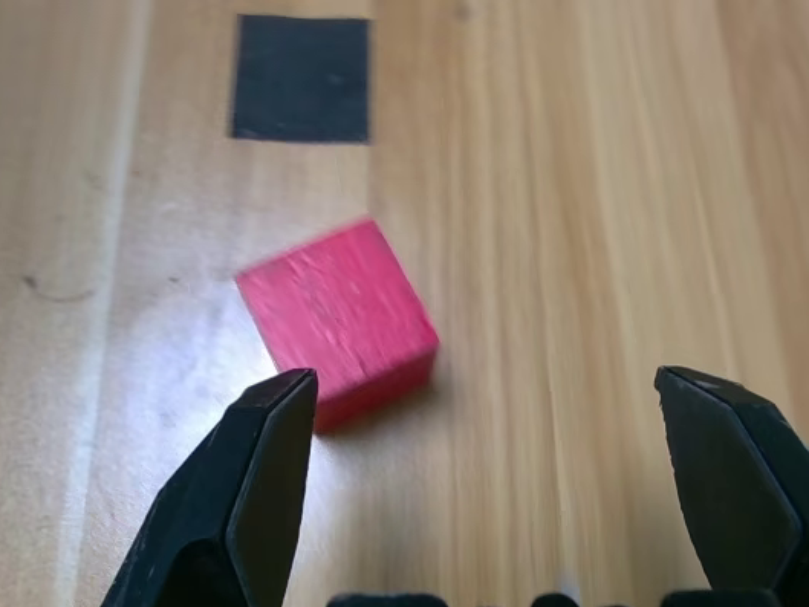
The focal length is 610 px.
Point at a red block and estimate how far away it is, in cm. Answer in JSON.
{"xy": [335, 309], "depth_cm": 14.6}
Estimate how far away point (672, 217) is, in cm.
20.6
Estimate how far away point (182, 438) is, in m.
0.17
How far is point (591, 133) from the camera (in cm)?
21.4
